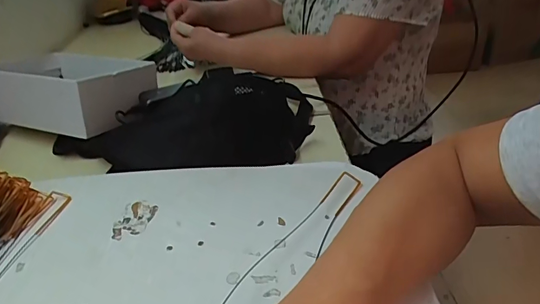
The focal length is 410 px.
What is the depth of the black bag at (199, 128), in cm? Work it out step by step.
Edge pixels: (55, 139), (314, 128)
True size ~ 34.7 cm
Size in the image = sqrt((314 - 55)**2 + (139 - 128)**2) = 259 px
Distance = focal length * true size / size in the image = 410 * 34.7 / 259 = 54.9 cm
